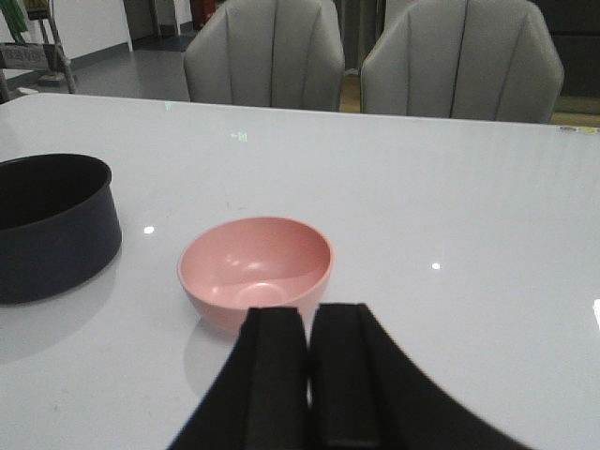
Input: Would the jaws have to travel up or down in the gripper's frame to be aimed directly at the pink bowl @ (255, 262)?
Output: Down.
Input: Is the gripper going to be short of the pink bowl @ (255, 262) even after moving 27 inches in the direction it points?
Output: No.
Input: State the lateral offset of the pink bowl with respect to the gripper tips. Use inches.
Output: Left 1.8 inches.
